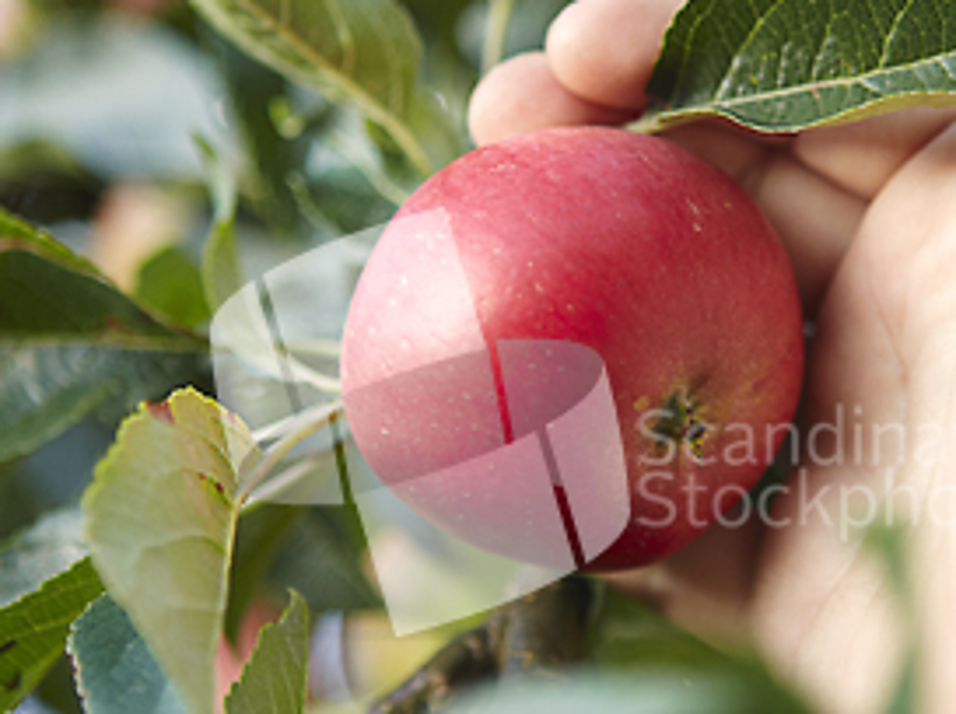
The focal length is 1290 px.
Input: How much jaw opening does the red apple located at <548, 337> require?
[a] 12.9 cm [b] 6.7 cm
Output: [b] 6.7 cm
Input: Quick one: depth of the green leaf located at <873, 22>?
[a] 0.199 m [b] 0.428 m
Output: [a] 0.199 m
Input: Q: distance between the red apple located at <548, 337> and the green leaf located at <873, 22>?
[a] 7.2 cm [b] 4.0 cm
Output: [a] 7.2 cm
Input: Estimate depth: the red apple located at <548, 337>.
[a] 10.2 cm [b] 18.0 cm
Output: [b] 18.0 cm
